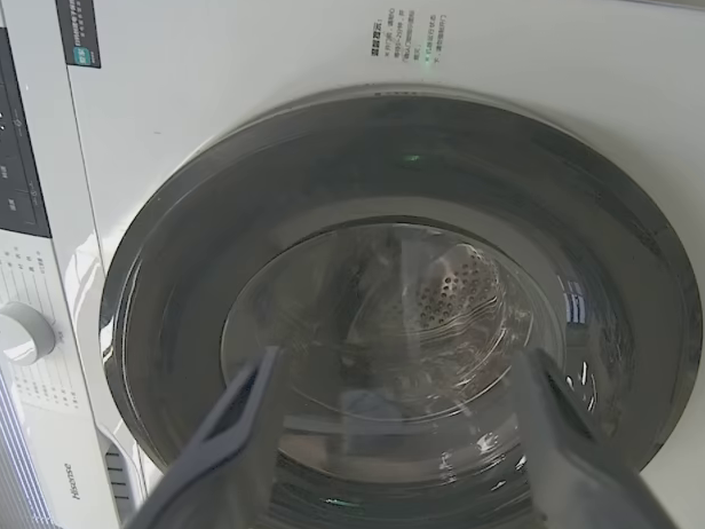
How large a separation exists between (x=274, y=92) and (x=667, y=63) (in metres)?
0.241

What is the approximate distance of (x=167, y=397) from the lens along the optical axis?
0.435m

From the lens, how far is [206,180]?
337mm

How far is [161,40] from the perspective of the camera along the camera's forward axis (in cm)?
34.5

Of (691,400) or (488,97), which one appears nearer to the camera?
(488,97)

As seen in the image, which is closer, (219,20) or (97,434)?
(219,20)

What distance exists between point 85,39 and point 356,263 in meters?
0.229

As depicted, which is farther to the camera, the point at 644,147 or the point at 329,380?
the point at 329,380

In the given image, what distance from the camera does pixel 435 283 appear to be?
0.437m

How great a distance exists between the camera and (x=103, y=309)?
0.395 meters

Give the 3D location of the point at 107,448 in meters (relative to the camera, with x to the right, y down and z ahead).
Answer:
(-0.218, 0.163, 0.507)

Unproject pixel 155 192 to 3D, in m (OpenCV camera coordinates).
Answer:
(-0.132, -0.049, 0.385)

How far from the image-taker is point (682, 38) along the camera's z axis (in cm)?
32.3

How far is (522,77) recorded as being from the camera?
0.340 meters

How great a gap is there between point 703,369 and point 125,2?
19.20 inches

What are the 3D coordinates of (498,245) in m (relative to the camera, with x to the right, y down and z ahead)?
(0.096, -0.013, 0.369)

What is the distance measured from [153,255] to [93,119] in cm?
9.7

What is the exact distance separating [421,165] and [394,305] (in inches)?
6.14

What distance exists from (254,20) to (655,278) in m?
0.294

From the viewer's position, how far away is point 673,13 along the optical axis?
0.319 metres

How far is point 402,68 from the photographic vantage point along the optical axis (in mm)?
341
